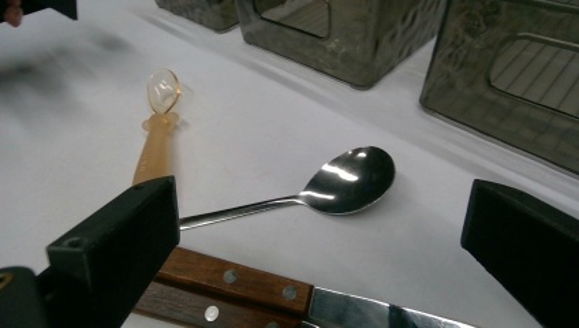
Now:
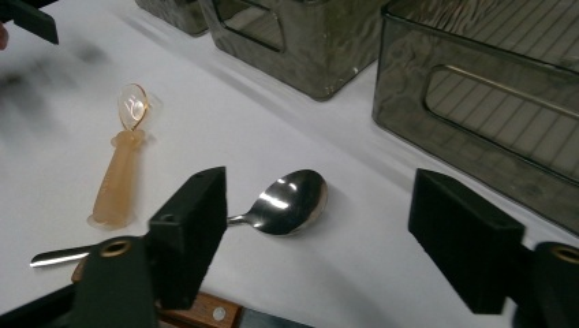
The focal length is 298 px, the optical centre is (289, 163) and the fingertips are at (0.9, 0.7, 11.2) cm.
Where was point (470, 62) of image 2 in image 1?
[551, 27]
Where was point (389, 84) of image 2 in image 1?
[447, 61]
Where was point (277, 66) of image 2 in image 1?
[316, 55]
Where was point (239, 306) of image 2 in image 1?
[310, 285]
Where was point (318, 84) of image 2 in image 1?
[361, 71]
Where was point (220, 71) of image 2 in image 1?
[251, 63]
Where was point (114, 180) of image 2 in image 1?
[152, 160]
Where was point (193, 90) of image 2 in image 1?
[224, 80]
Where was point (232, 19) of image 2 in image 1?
[271, 10]
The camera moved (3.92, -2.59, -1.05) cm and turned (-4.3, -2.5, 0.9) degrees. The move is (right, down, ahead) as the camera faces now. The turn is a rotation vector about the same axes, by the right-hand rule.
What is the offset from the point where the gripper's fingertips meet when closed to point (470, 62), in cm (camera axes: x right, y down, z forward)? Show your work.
Match in image 1: (551, 27)
Lens distortion: small
Without the rotation = (551, 27) rotated by (4.3, 2.5, -0.9) degrees = (584, -12)
Disparity in x = 584 - 470 = 114 px
Pixels from centre = 584 - 289 = 295 px
Depth = (focal length * move right - pixels from centre * move ahead) / disparity = (298 * 3.92 - 295 * (-1.05)) / 114 = (1168.16 - (-309.75)) / 114 = 1477.91 / 114 = 13.0 cm
Right of the camera = (x - centre x) * depth / focal length = (470 - 289) * 13.0 / 298 = 7.9 cm
Down from the camera = (y - centre y) * depth / focal length = (62 - 163) * 13.0 / 298 = -4.4 cm
Offset = (right, down, depth) - fingertips = (7.9, -4.4, 13.0) - (0.9, 0.7, 11.2) = (7.0, -5.1, 1.8) cm
Is that point where the fingertips would close? no
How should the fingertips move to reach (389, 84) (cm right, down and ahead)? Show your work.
Match in image 1: (447, 61)
Lens distortion: small
Without the rotation = (447, 61) rotated by (4.3, 2.5, -0.9) degrees = (467, 30)
Disparity in x = 467 - 389 = 78 px
Pixels from centre = 467 - 289 = 178 px
Depth = (focal length * move right - pixels from centre * move ahead) / disparity = (298 * 3.92 - 178 * (-1.05)) / 78 = (1168.16 - (-186.9)) / 78 = 1355.06 / 78 = 17.4 cm
Right of the camera = (x - centre x) * depth / focal length = (389 - 289) * 17.4 / 298 = 5.8 cm
Down from the camera = (y - centre y) * depth / focal length = (84 - 163) * 17.4 / 298 = -4.6 cm
Offset = (right, down, depth) - fingertips = (5.8, -4.6, 17.4) - (0.9, 0.7, 11.2) = (4.9, -5.3, 6.2) cm
Is that point where the fingertips would close? no
